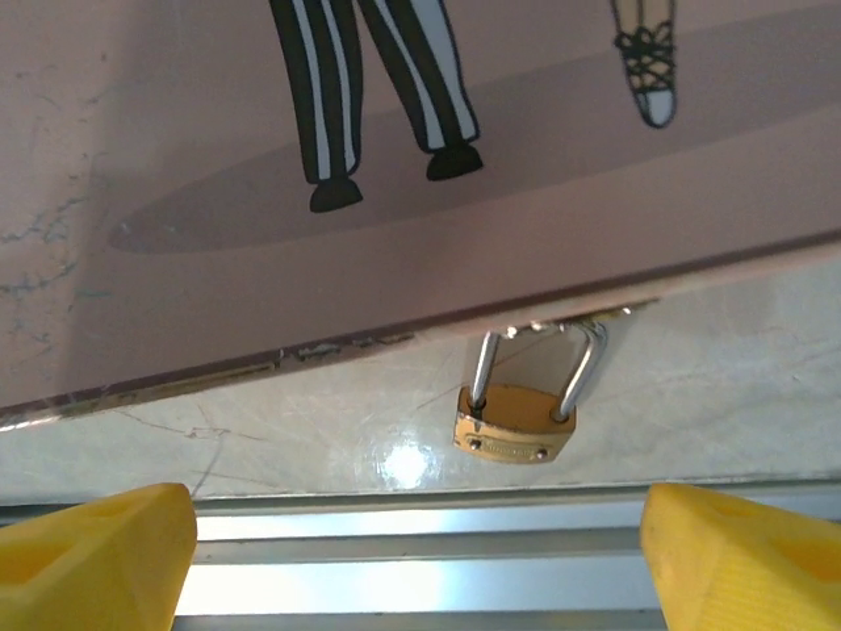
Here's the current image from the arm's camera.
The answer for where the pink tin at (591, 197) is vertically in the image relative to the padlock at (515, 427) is up.
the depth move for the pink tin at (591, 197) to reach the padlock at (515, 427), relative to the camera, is farther
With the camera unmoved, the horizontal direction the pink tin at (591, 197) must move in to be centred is left.
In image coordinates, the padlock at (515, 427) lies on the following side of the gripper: right.
